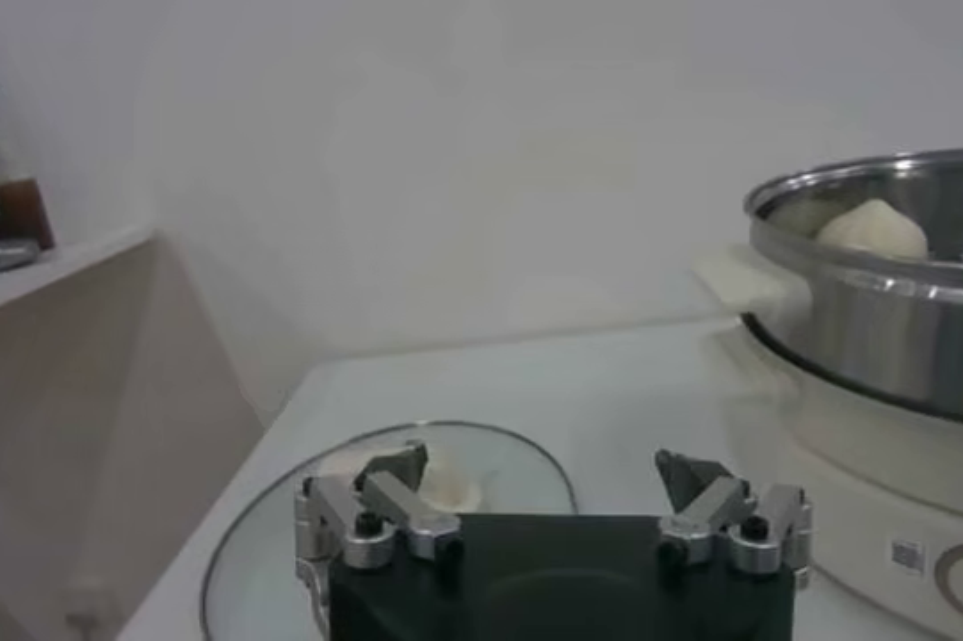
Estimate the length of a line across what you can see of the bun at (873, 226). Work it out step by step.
Physical size ≈ 6.4 cm
Edge pixels: (834, 218), (924, 237)
Size in the image = √((924 − 834)² + (237 − 218)²) = 92 px
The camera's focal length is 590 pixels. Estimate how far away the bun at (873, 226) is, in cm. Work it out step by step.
Distance = focal length × physical size / size in the image = 590 × 6.4 / 92 = 41.0 cm
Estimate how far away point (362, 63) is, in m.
0.650
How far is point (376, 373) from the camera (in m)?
0.730
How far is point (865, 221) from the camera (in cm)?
42.6
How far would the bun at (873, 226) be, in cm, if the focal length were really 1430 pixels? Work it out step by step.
Distance = focal length × physical size / size in the image = 1430 × 6.4 / 92 = 99.5 cm
